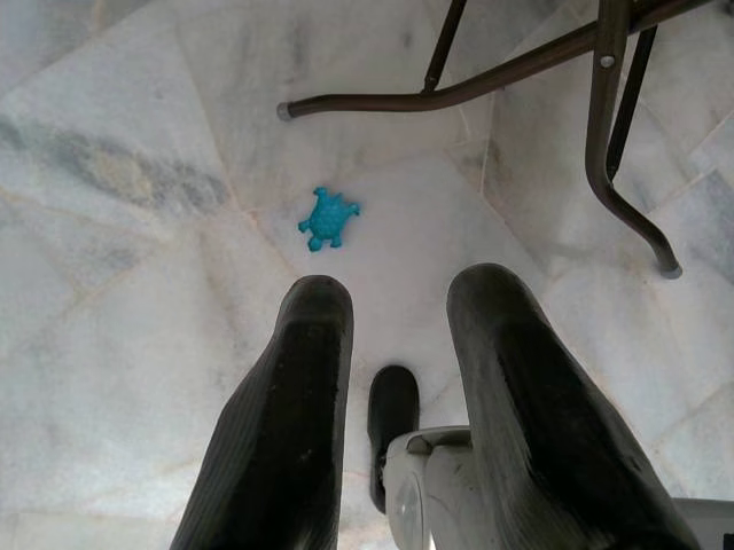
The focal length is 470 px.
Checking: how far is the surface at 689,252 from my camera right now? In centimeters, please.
72 centimeters
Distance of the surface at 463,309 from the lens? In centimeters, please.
9 centimeters
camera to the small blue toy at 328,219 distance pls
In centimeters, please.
66 centimeters
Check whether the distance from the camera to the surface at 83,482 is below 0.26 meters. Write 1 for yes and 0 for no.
0
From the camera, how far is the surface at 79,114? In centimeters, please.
67 centimeters
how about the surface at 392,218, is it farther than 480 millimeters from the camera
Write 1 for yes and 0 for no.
1
